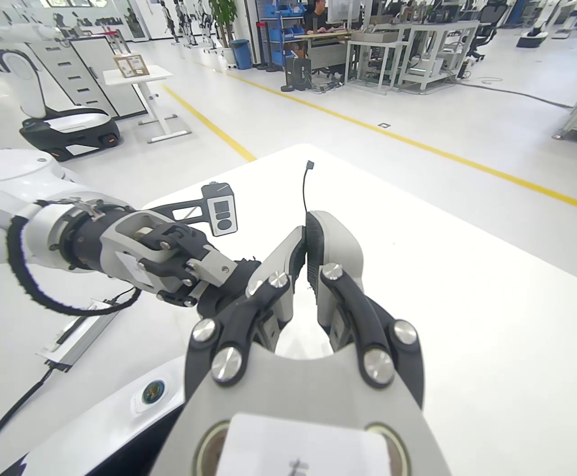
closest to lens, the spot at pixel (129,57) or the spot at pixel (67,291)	the spot at pixel (67,291)
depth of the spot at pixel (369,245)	43.5 cm
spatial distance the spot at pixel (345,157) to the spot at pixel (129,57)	233.6 cm
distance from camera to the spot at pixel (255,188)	58.5 cm
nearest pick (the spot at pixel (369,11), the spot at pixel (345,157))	the spot at pixel (345,157)
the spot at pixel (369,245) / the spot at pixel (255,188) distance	35.4 cm
